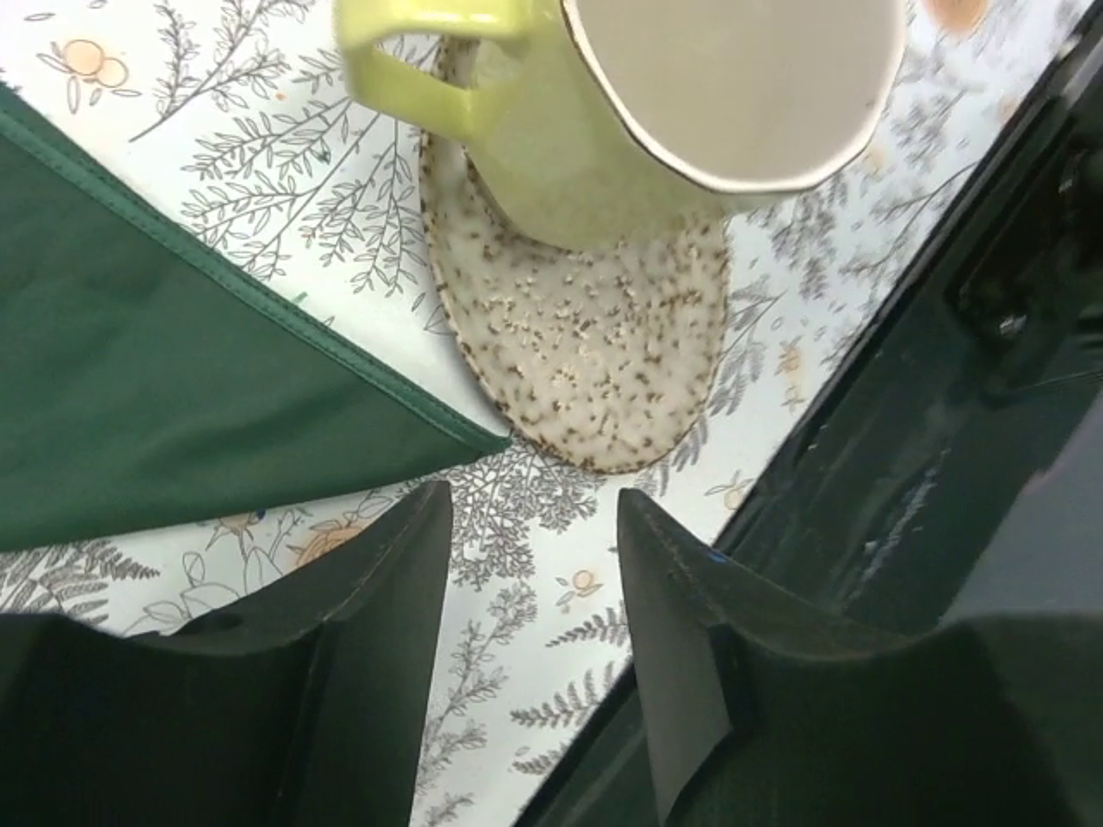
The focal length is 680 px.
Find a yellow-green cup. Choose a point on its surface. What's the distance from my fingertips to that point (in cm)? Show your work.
Where the fingertips would meet: at (531, 501), depth ≈ 14.9 cm
Yellow-green cup: at (690, 104), depth ≈ 17.3 cm
Ahead = object depth − fingertip depth = 17.3 − 14.9 = 2.4 cm
Right of the fingertips ≈ 4.1 cm
Down from the fingertips ≈ -9.9 cm
Distance = √(ahead² + right² + down²) = √(2.4² + 4.1² + (-9.9)²) = 11.0 cm
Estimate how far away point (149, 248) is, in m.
0.200
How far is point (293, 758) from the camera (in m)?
0.062
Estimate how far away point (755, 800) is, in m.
0.064
